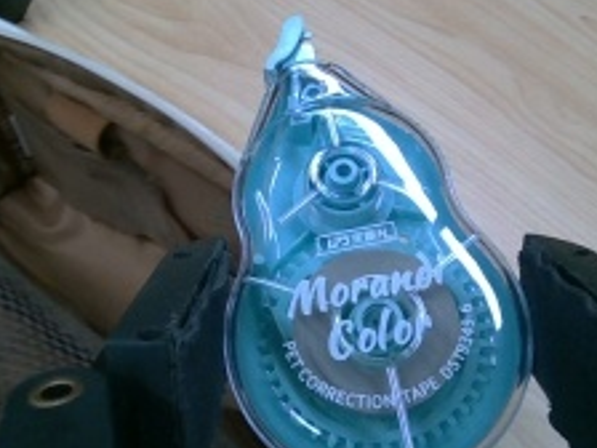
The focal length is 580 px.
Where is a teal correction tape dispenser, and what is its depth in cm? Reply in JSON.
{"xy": [377, 324], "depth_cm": 7.9}
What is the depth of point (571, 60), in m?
0.309
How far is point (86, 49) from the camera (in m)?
0.332
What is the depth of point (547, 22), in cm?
32.2
